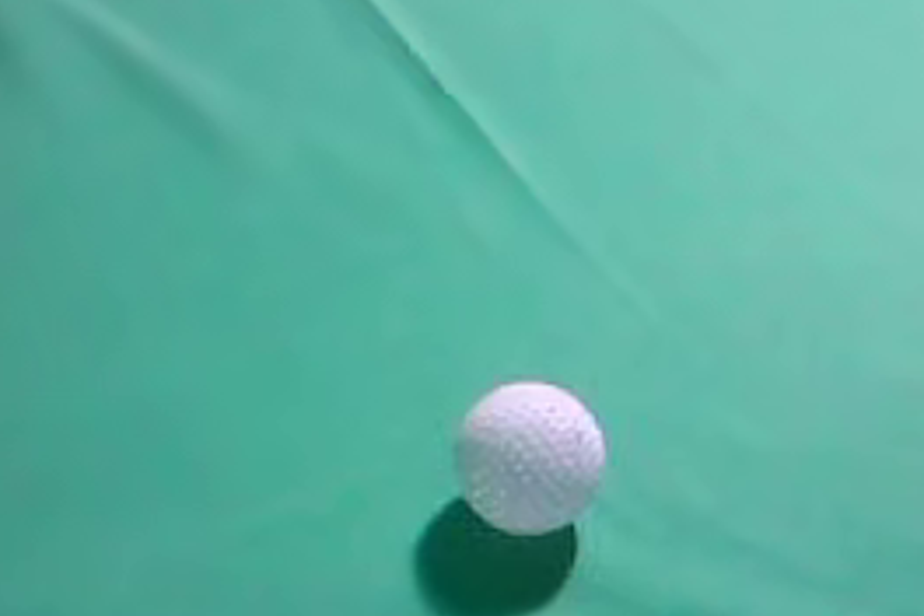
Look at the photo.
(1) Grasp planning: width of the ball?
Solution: About 3.8 cm.
